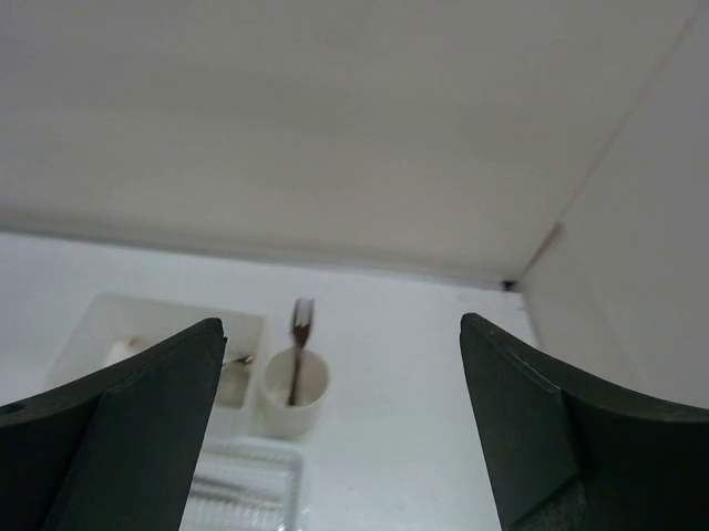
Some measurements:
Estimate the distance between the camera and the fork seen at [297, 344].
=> about 49.8 cm
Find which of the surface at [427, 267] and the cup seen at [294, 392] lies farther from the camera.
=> the surface at [427, 267]
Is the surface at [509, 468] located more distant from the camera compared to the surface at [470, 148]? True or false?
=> false
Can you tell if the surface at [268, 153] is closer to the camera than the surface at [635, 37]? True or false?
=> false
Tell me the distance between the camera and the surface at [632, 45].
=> about 46.5 cm
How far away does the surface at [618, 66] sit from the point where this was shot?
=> about 48.3 cm
